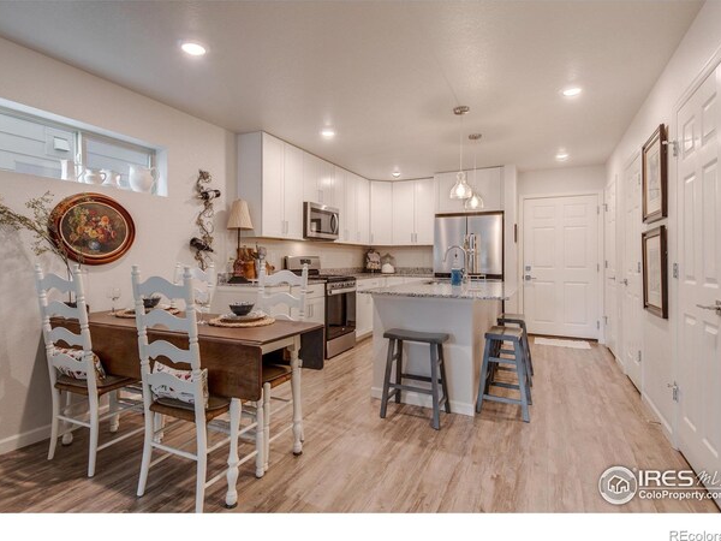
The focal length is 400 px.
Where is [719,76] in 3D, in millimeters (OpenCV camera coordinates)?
(1680, -909, 1865)

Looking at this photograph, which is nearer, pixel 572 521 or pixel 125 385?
pixel 572 521

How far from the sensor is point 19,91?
8.21ft

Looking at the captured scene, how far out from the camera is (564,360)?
448 cm

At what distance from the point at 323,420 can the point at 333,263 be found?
3.33 m

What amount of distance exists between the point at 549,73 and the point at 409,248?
4.00 m

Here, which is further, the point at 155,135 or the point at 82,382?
the point at 155,135

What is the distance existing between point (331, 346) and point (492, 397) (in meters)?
2.07

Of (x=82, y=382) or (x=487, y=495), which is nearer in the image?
(x=487, y=495)

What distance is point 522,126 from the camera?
3.90 meters

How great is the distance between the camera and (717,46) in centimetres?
189

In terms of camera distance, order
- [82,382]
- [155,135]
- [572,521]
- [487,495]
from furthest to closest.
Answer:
[155,135]
[82,382]
[487,495]
[572,521]

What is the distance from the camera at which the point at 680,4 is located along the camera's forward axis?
2.09 metres

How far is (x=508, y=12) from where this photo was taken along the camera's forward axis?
2151mm

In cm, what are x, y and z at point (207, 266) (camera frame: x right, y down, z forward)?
(-145, -4, 379)

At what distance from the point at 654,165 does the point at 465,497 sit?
2.59 metres

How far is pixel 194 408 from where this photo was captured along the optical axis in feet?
6.32

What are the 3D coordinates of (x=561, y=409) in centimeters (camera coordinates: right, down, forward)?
(154, 106, 304)

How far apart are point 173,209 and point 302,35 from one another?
6.21 ft

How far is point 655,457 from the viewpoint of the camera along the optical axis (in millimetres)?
2332

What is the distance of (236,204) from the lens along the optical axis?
397cm

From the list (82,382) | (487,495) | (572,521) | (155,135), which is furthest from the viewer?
(155,135)

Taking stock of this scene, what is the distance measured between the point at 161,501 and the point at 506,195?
5.00 metres
